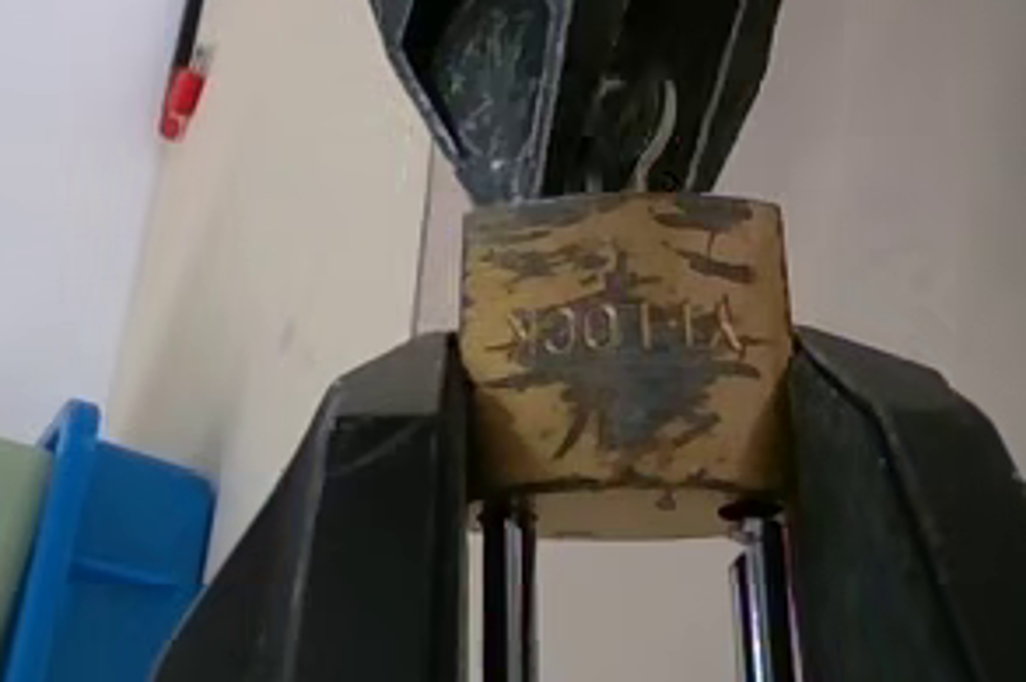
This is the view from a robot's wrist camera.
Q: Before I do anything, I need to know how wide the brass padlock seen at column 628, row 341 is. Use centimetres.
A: Roughly 2.1 centimetres.
